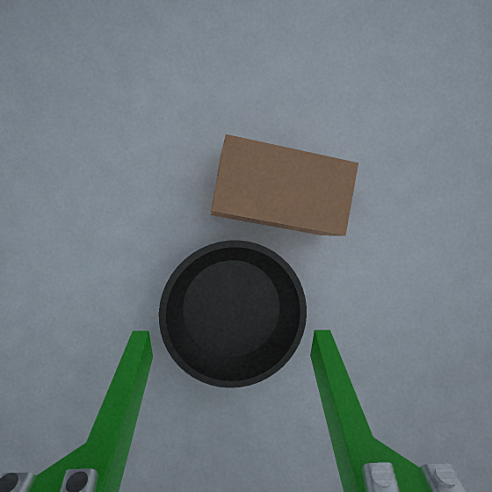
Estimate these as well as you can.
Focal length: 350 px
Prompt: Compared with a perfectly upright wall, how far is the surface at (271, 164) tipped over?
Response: approximately 90 deg

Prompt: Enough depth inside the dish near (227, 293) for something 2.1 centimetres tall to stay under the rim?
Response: nope

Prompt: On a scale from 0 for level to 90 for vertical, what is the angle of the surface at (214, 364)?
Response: approximately 56 deg

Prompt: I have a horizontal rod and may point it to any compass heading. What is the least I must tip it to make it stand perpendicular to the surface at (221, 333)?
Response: approximately 90 deg

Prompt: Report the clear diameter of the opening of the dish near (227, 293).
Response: approximately 5.6 centimetres

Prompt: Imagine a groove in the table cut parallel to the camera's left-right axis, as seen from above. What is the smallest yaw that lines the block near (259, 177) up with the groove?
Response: approximately 10 deg

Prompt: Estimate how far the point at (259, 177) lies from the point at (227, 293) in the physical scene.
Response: approximately 5.4 centimetres

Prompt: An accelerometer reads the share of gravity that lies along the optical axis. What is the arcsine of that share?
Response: approximately 82 deg

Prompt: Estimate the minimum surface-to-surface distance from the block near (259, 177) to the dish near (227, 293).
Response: approximately 0.9 centimetres

